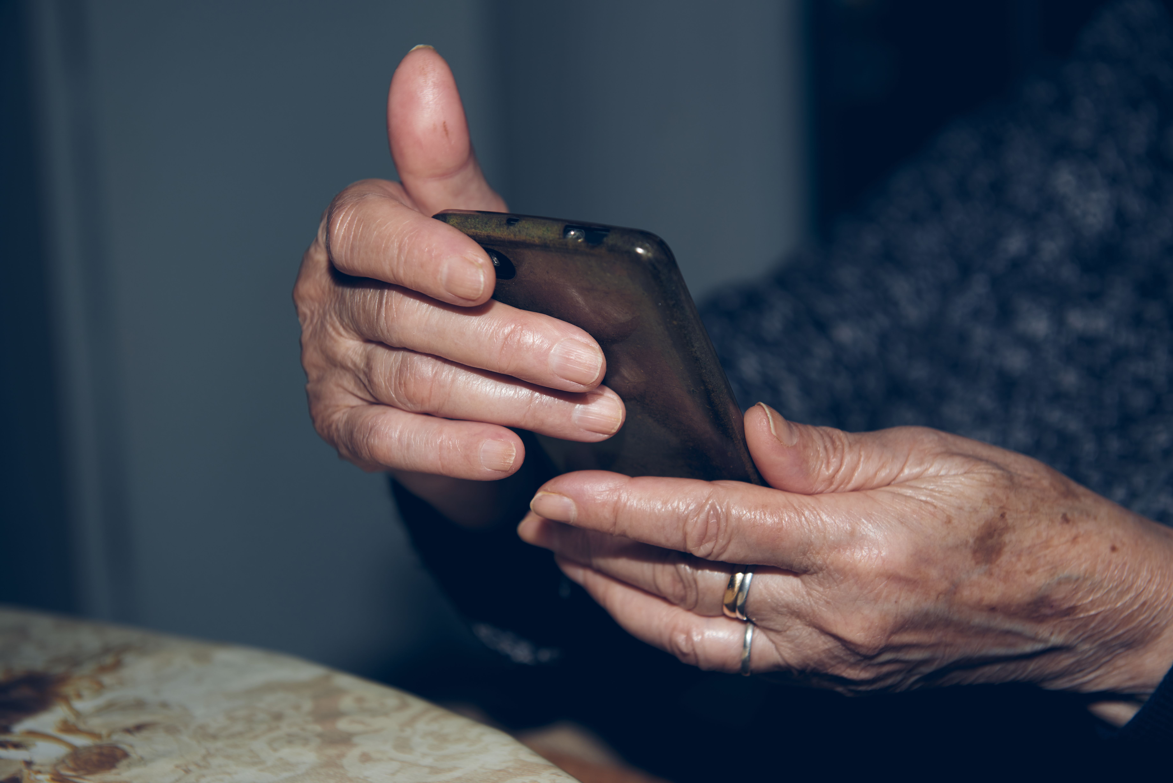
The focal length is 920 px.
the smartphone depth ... 9.7 inches.
